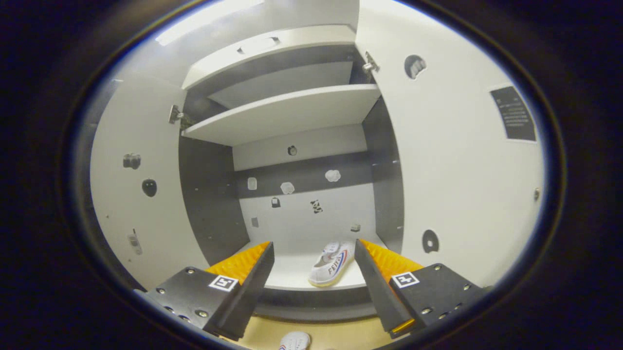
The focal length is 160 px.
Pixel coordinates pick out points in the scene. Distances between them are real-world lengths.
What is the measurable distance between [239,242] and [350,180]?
19.03 inches

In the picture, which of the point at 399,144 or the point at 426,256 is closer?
the point at 426,256

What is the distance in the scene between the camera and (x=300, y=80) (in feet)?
1.32

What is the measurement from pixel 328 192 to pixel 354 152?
17.9 cm

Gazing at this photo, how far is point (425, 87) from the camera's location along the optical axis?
4.28 inches

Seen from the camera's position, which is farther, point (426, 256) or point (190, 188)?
point (190, 188)

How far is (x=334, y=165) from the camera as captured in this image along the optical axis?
530 mm

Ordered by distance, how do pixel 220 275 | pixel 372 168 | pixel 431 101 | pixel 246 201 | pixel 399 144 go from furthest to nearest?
pixel 246 201 > pixel 372 168 > pixel 399 144 > pixel 431 101 > pixel 220 275

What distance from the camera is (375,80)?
0.23 meters

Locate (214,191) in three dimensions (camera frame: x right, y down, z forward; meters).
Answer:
(-0.311, 0.047, 0.427)

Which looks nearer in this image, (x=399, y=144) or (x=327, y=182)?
(x=399, y=144)

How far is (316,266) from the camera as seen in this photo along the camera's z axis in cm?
28.7

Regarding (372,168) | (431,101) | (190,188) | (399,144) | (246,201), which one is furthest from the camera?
(246,201)

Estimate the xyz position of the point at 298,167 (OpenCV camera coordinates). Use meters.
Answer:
(-0.048, -0.045, 0.545)

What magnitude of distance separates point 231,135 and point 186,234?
13.85 inches

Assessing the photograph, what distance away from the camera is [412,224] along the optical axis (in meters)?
0.20

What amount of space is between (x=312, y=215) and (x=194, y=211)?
388mm

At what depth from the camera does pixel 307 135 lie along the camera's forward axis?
1.755 ft

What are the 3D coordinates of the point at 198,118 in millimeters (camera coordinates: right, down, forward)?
(-345, -209, 349)

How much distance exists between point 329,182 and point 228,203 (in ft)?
1.22

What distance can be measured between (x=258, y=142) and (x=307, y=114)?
27.4 cm

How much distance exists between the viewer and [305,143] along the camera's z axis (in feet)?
1.76

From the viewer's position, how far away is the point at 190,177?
1.071 ft
